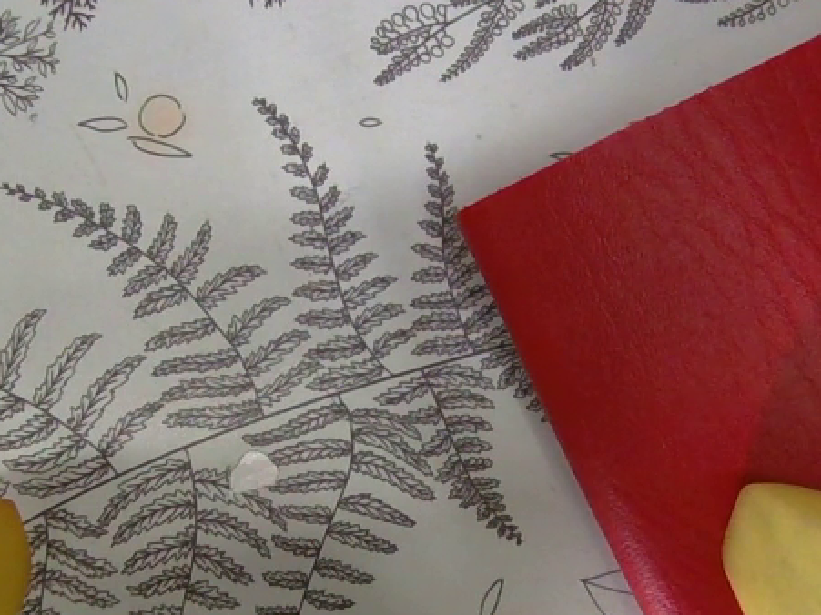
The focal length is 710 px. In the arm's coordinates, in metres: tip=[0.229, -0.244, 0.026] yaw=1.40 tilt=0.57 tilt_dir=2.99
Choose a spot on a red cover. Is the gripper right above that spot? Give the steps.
Red cover: pixel (716, 284)
Spot straight below the gripper: (379, 506)
Error right in the image ≈ 0.047 m
Error up in the image ≈ 0.032 m
Image right, in the arm's axes = (cos(yaw), sin(yaw)) = (cos(1.40), sin(1.40)) = (0.170, 0.985)
Image up, in the arm's axes = (-sin(yaw), cos(yaw)) = (-0.985, 0.170)
Move = error right × image right + error up × image up = 0.047 × (0.170, 0.985) + 0.032 × (-0.985, 0.170) = (-0.024, 0.052) m
Goal = tip + move = (0.229, -0.244) + (-0.024, 0.052) = (0.205, -0.192) m
Length of the move = √((-0.024)² + 0.052²) = 0.057 m
Lined up (within 0.02 m)? 0.057 ≥ 0.02, so no
